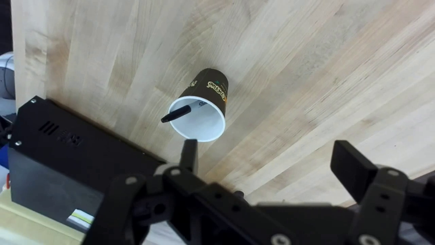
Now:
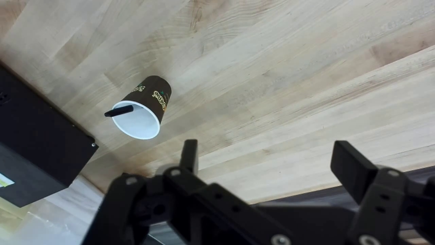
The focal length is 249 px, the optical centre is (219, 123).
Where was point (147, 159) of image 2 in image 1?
[224, 172]
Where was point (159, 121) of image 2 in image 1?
[223, 113]
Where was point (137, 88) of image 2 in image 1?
[189, 85]
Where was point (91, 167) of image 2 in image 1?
hidden
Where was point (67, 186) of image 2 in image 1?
hidden
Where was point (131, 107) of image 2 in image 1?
[188, 107]
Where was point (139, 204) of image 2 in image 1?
on the gripper
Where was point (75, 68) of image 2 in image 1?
[128, 91]
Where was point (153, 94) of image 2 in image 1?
[208, 85]
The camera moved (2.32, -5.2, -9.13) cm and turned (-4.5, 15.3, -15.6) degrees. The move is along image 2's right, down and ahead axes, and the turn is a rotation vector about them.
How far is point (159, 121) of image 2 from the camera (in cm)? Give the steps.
Same point in image 1: (223, 113)
Lens distortion: small
Without the rotation = (223, 113) rotated by (4.5, -15.3, 15.6) degrees = (161, 85)
Disparity in y = 85 − 121 = -36 px
Pixels from centre = 85 − 123 = -38 px
Depth = (focal length × move down − pixels from centre × move ahead) ÷ disparity = (249 × (-5.2) − (-38) × (-9.13)) ÷ (-36) = (-1294.8 − 346.94) ÷ (-36) = -1641.74 ÷ (-36) = 45.6 cm
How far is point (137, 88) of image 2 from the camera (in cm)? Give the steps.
Same point in image 1: (189, 85)
Lens distortion: small
Without the rotation = (189, 85) rotated by (4.5, -15.3, 15.6) degrees = (133, 45)
Disparity in y = 45 − 88 = -43 px
Pixels from centre = 45 − 123 = -78 px
Depth = (focal length × move down − pixels from centre × move ahead) ÷ disparity = (249 × (-5.2) − (-78) × (-9.13)) ÷ (-43) = (-1294.8 − 712.14) ÷ (-43) = -2006.94 ÷ (-43) = 46.7 cm
